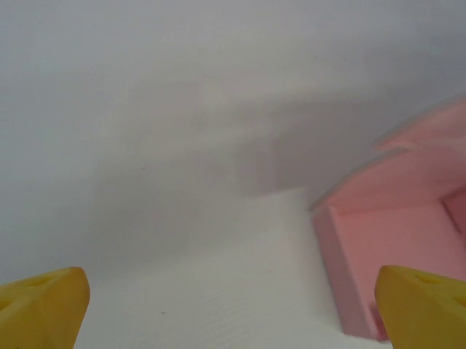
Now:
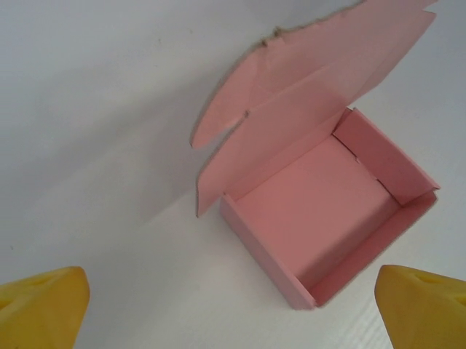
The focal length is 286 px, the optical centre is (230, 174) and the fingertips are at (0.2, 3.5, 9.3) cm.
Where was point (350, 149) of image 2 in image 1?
[456, 222]
